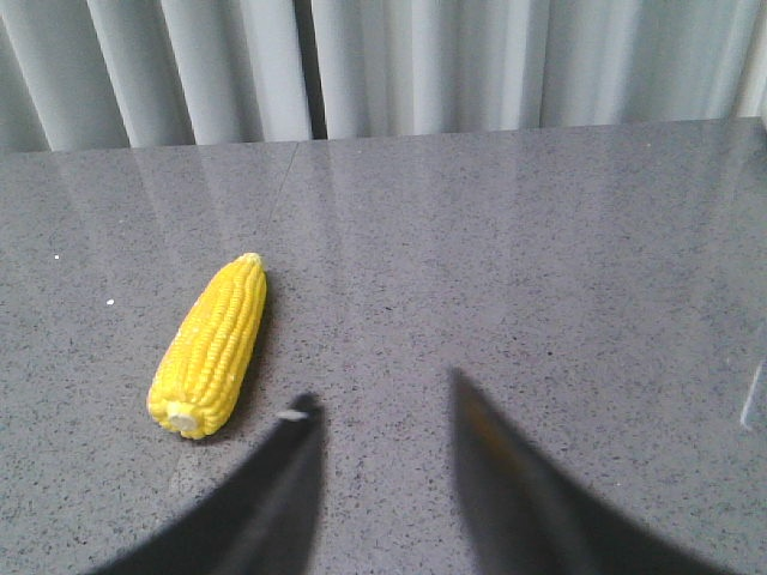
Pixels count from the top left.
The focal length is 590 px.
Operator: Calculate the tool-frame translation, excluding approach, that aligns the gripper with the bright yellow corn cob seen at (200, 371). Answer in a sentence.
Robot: It's 11.0 centimeters left and 10.6 centimeters down in the gripper's frame.
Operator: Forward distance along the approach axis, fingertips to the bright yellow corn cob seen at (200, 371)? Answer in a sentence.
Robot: Projected onto the approach axis, the distance from the fingertips to the bright yellow corn cob seen at (200, 371) comes to 20.8 centimeters.
